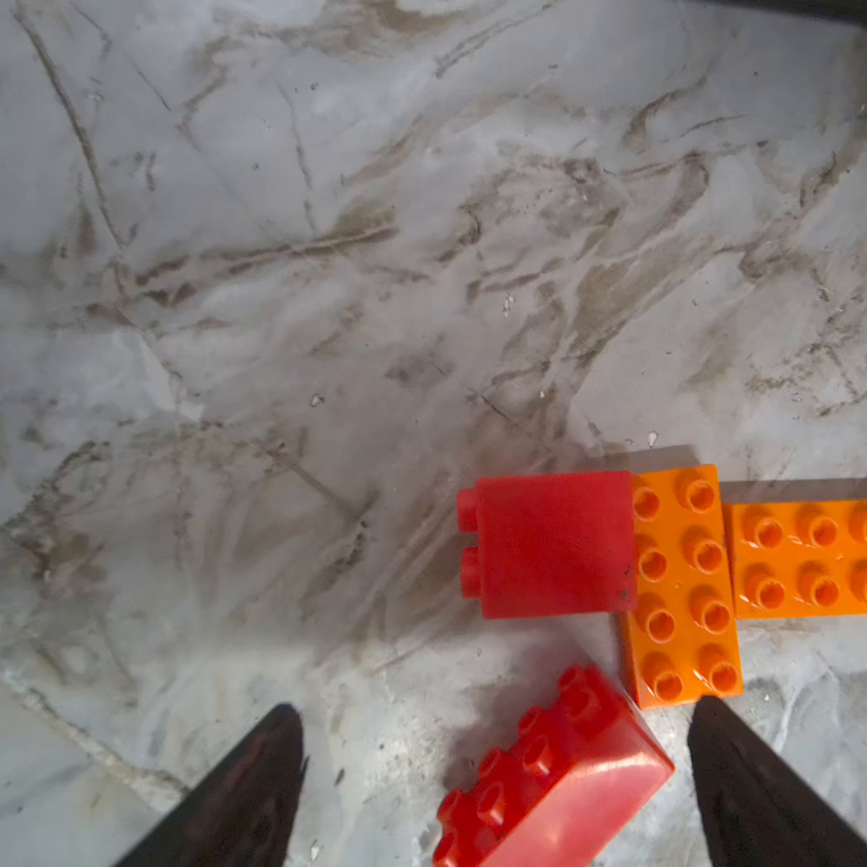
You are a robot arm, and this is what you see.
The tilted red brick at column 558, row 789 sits 11.8 cm from the camera.
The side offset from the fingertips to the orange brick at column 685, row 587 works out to 5.7 cm right.
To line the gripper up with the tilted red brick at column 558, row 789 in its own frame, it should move 1.7 cm right and 3.2 cm down.
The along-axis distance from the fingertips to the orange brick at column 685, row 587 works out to 4.8 cm.
